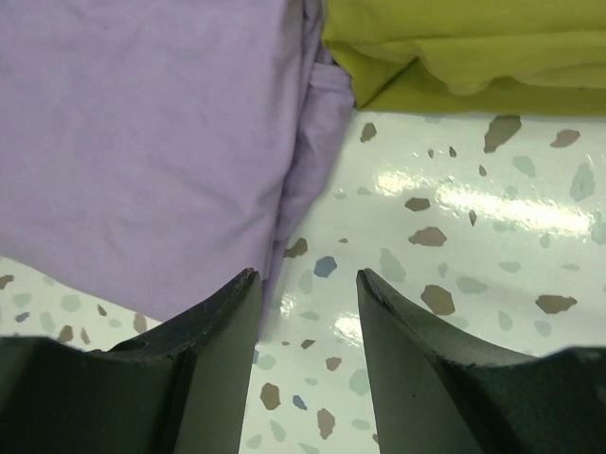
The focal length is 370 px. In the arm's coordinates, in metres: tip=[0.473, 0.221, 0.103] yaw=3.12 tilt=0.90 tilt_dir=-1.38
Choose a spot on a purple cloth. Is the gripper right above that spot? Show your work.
Purple cloth: at (173, 130)
Going straight down, the gripper lands at: (343, 260)
Gap right in the image ≈ -0.110 m
Gap up in the image ≈ 0.085 m
Image right, in the arm's axes = (cos(yaw), sin(yaw)) = (cos(3.12), sin(3.12)) = (-1.000, 0.022)
Image up, in the arm's axes = (-sin(yaw), cos(yaw)) = (-0.022, -1.000)
Move = gap right * image right + gap up * image up = -0.110 * (-1.000, 0.022) + 0.085 * (-0.022, -1.000) = (0.108, -0.087) m
New position = tip + move = (0.473, 0.221) + (0.108, -0.087) = (0.581, 0.134) m
Distance to move = sqrt(0.108^2 + (-0.087)^2) = 0.139 m
Lined up (within 0.02 m)? 0.139 >= 0.02, so no
